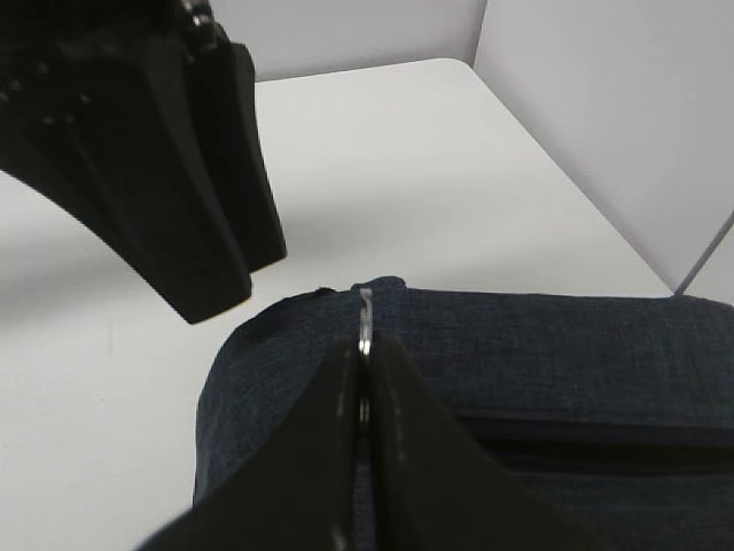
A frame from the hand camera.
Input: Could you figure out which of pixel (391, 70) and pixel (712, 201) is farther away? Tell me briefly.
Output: Between pixel (712, 201) and pixel (391, 70), the one that lies farther from the camera is pixel (391, 70).
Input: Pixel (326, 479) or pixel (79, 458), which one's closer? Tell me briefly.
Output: Of pixel (79, 458) and pixel (326, 479), the camera is closer to pixel (326, 479).
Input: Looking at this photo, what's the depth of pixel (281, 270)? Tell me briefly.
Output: The depth of pixel (281, 270) is 47.2 centimetres.
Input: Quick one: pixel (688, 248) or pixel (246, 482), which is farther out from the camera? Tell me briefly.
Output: Ranking pixel (246, 482) and pixel (688, 248) by depth, the farther comes out as pixel (688, 248).
